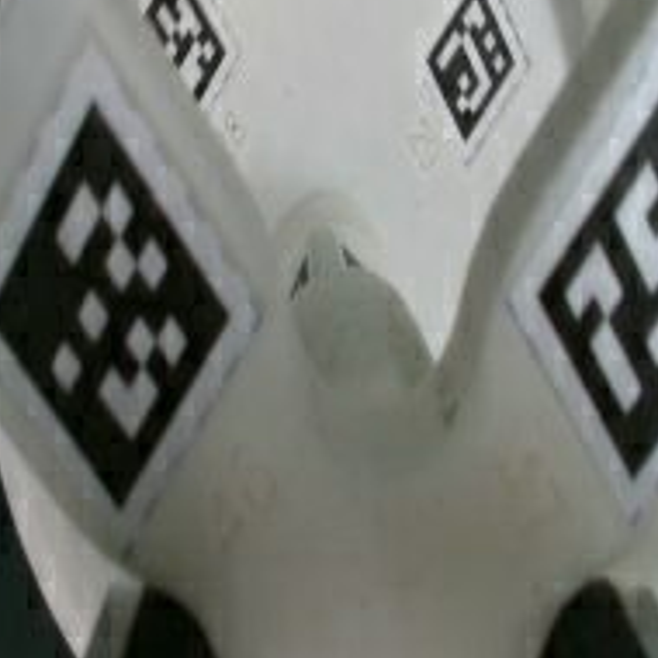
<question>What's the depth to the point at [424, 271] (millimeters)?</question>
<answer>~179 mm.</answer>
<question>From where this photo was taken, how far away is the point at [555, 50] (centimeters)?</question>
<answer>~16.8 cm.</answer>
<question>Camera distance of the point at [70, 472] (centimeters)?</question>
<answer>~6.5 cm.</answer>
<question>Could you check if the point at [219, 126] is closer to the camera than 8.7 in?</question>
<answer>Yes.</answer>
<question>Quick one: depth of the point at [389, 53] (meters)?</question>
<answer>~0.166 m.</answer>
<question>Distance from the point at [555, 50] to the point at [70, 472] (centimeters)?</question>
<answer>~15.5 cm.</answer>
